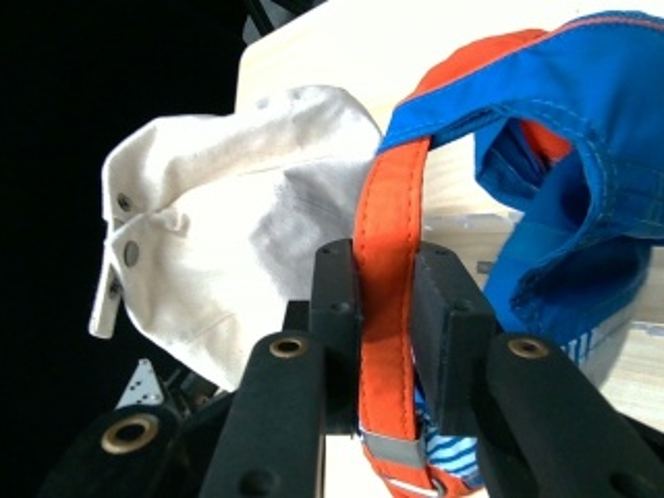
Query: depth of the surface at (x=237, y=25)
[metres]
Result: 1.488 m
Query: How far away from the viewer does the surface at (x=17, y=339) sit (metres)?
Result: 1.045 m
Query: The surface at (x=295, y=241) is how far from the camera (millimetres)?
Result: 235 mm
